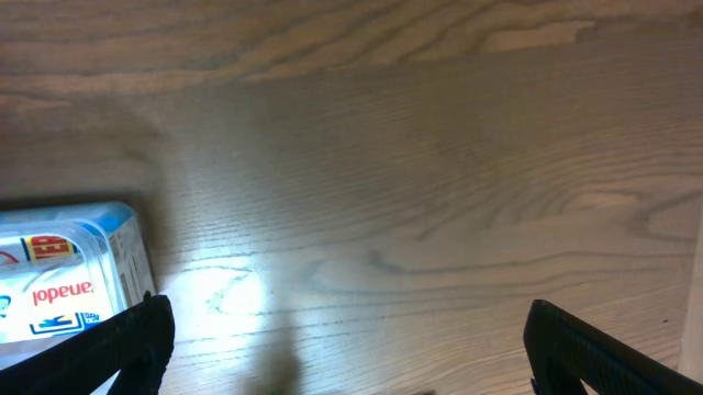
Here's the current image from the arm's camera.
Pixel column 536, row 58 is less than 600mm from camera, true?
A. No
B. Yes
B
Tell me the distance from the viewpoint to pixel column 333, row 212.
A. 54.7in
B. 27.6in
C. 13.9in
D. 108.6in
C
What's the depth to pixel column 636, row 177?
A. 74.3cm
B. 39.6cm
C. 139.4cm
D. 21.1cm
B
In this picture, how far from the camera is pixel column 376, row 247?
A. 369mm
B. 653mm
A
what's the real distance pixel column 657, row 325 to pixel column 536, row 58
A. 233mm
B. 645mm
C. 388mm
C
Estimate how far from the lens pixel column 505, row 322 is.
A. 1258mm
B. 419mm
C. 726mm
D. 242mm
B
